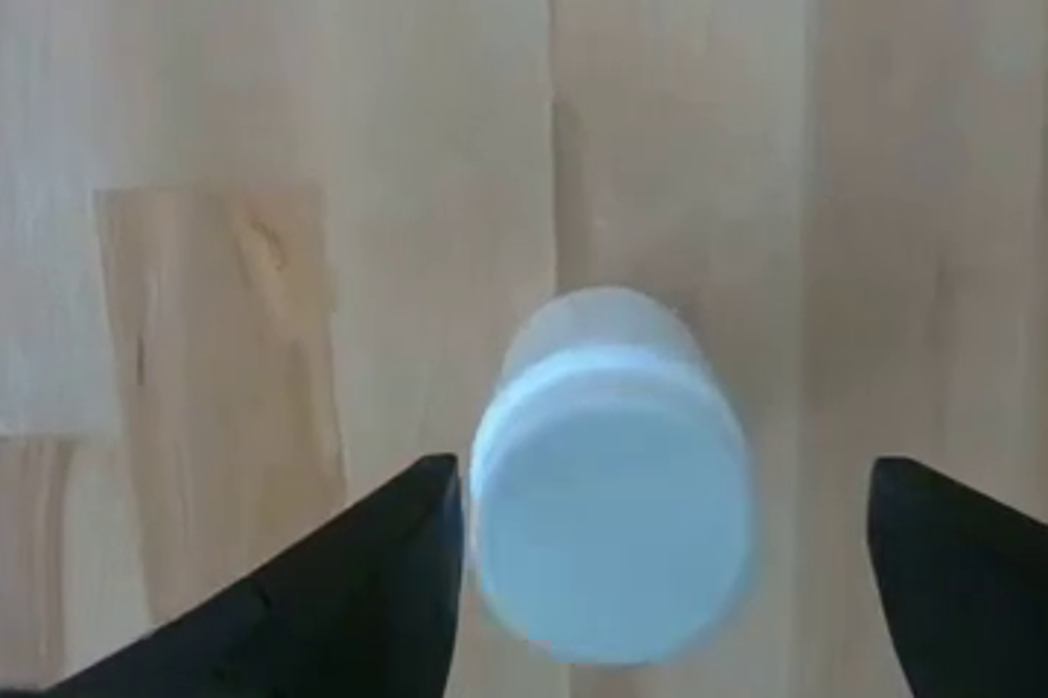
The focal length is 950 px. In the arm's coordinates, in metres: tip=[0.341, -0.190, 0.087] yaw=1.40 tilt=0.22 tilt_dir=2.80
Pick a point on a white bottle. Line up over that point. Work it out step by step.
White bottle: at (611, 454)
Spot straight below the gripper: (659, 466)
Offset right in the picture ≈ -0.006 m
Offset up in the picture ≈ 0.002 m
Picture right, in the arm's axes = (cos(yaw), sin(yaw)) = (cos(1.40), sin(1.40)) = (0.170, 0.985)
Picture up, in the arm's axes = (-sin(yaw), cos(yaw)) = (-0.985, 0.170)
Move = offset right · picture right + offset up · picture up = -0.006 · (0.170, 0.985) + 0.002 · (-0.985, 0.170) = (-0.003, -0.006) m
Target = tip + move = (0.341, -0.190) + (-0.003, -0.006) = (0.338, -0.196) m
Length of the move = √((-0.003)² + (-0.006)²) = 0.007 m
Lined up to begin with (within 0.02 m)? 0.007 < 0.02, so yes
